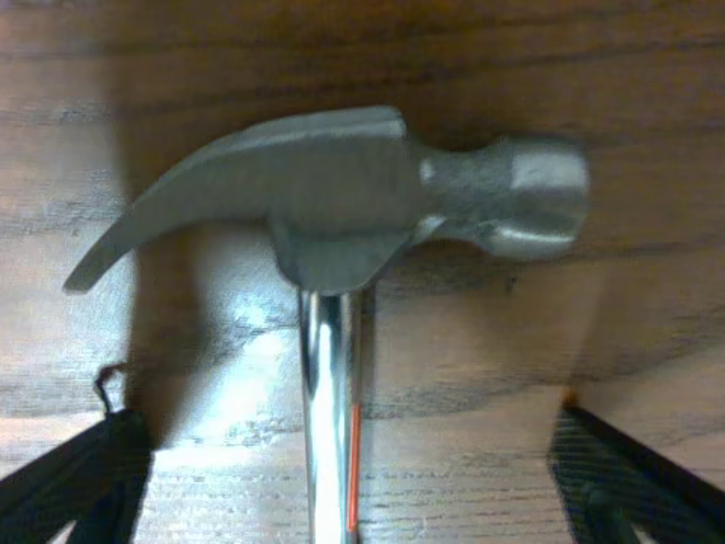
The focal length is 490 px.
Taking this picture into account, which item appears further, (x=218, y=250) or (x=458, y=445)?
(x=458, y=445)

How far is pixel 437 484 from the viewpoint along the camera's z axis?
4.10 inches

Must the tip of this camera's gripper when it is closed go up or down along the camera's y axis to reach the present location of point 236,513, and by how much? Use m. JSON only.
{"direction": "down", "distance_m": 0.019}

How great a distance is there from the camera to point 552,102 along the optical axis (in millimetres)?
69

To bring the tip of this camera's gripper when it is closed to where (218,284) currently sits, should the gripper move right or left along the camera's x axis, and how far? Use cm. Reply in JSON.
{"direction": "left", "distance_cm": 2.1}

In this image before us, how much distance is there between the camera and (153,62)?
65 mm

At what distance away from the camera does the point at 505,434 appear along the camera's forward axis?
0.098 metres

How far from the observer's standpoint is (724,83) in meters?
0.068

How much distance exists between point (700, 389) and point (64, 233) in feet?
0.379

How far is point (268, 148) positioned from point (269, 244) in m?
0.021

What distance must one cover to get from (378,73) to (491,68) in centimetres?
1.5

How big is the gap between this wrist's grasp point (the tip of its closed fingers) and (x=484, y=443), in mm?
28

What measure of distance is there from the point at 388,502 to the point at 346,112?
0.275 feet

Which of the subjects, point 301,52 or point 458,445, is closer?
point 301,52

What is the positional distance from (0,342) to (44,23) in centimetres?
5.7

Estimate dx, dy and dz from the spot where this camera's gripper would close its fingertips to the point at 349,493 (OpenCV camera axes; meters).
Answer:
(0.000, 0.012, 0.007)

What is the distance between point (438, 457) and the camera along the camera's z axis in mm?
101

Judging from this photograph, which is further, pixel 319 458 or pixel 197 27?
pixel 319 458

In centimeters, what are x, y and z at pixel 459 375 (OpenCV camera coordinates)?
(1.8, 1.9, 9.1)

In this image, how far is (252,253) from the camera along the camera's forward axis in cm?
7.9

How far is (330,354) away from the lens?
0.083 m

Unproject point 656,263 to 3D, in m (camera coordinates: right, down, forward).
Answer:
(0.048, -0.001, 0.081)

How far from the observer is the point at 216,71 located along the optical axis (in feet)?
0.217

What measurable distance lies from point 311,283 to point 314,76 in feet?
0.093

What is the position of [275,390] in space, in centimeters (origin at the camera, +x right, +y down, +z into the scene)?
(-1.6, 2.2, 9.2)
